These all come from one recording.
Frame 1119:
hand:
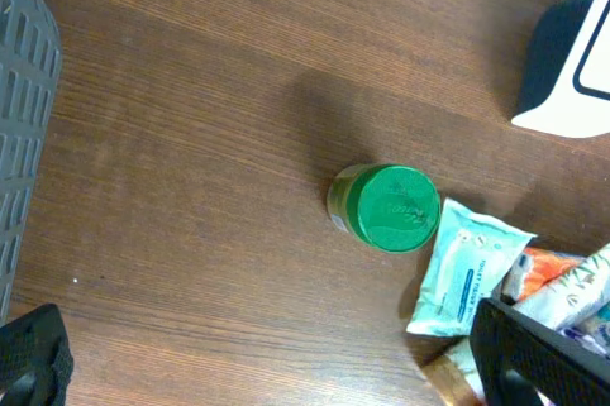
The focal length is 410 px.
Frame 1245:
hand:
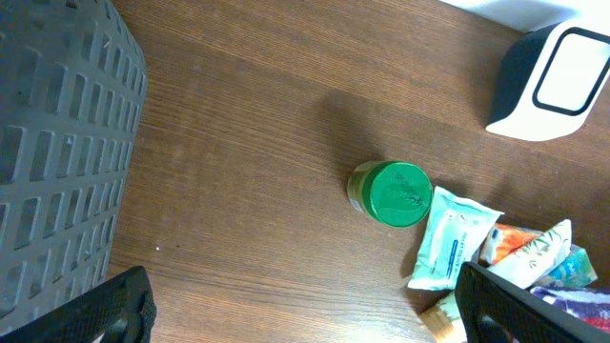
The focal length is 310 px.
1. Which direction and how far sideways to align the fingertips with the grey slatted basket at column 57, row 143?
Left: 14.4cm
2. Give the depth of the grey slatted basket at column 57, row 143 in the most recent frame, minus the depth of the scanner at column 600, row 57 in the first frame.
-16.1cm
